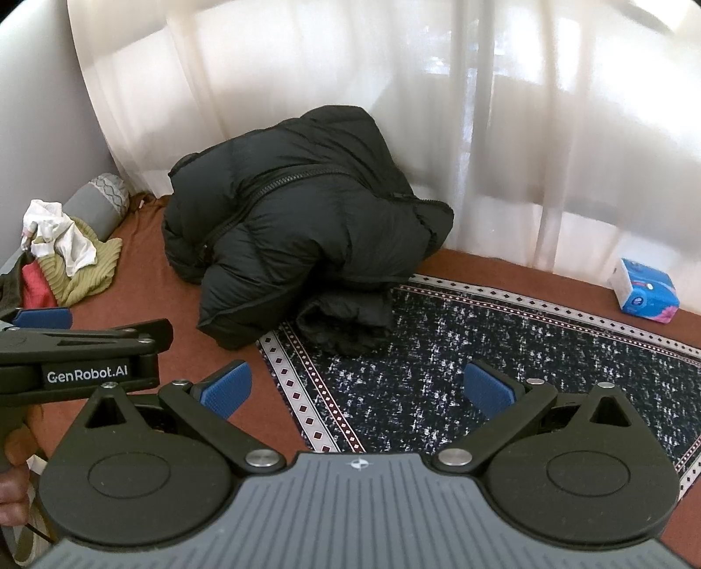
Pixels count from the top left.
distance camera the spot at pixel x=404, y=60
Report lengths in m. 0.384 m
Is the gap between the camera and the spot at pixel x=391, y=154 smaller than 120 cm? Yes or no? yes
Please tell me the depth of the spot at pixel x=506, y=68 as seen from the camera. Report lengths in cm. 34.0 cm
